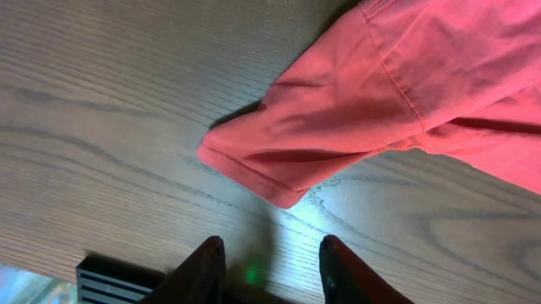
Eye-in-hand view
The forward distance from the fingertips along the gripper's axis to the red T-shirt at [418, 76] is 14.5 cm.
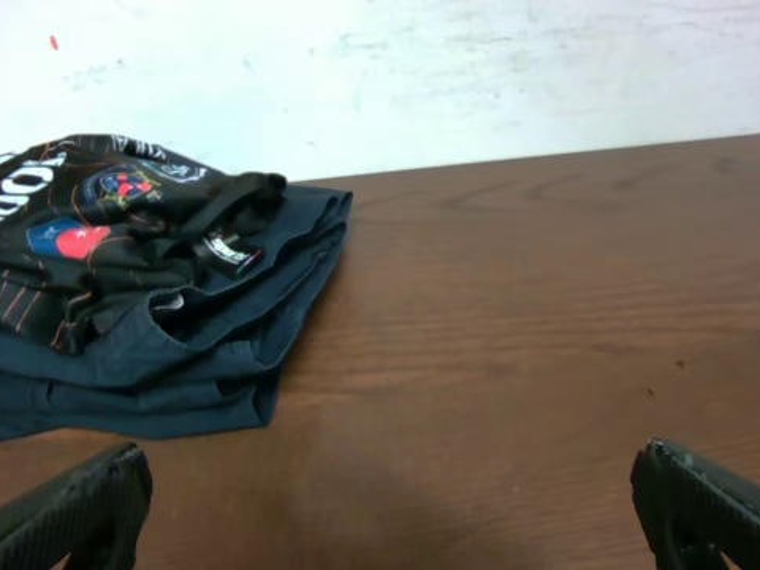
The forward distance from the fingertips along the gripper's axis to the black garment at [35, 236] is 18.5 cm.
